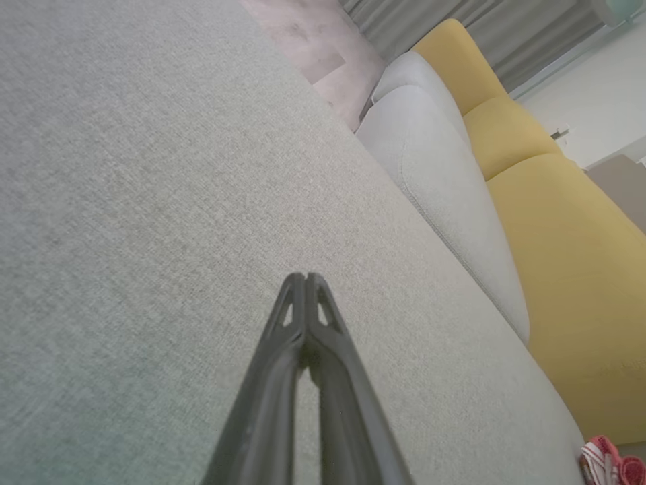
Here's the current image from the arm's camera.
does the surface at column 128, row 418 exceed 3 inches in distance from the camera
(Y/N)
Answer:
Y.
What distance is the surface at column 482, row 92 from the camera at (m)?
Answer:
Roughly 2.493 metres.
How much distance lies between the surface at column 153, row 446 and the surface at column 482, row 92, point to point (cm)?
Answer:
Close to 292.7 centimetres.
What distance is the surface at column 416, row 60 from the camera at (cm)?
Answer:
Around 213.1 centimetres.
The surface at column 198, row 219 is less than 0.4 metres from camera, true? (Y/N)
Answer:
Y.
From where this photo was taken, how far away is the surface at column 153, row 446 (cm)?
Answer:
Close to 11.3 centimetres.
